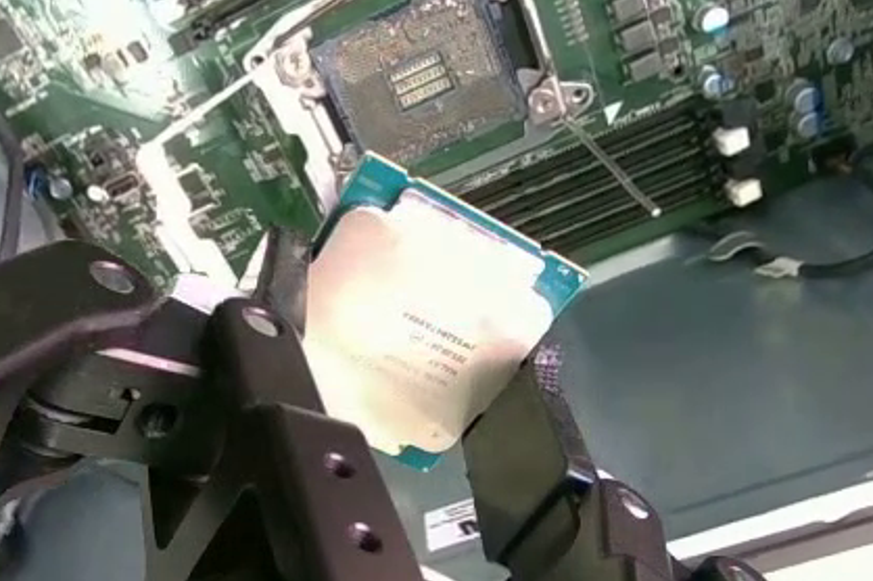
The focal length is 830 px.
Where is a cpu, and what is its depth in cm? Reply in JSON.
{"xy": [437, 333], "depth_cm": 14.6}
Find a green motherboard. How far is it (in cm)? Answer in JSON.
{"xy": [759, 13], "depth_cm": 26.2}
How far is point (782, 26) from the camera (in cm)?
26.4
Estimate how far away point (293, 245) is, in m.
0.139
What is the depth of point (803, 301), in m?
0.254
